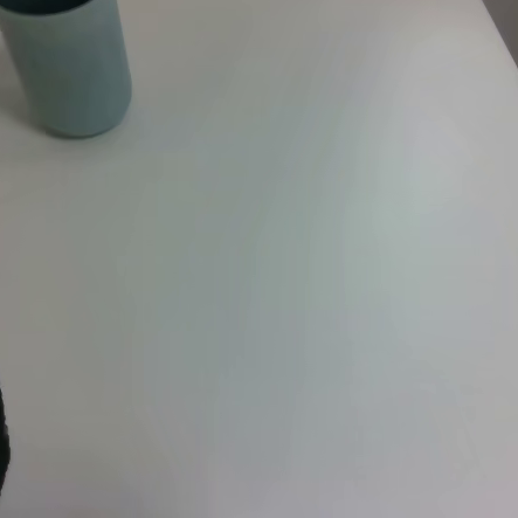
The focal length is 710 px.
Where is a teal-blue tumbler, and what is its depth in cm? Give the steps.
Pixel: (61, 45)
Endpoints: (10, 53), (121, 32)
Size in the image = sqrt((121 - 10)^2 + (53 - 32)^2) = 113 px
Actual size ≈ 6.5 cm
Depth = focal length * actual size / size in the image = 710 * 6.5 / 113 = 40.8 cm
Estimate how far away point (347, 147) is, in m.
0.483
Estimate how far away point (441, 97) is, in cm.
51.8
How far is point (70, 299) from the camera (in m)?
0.396
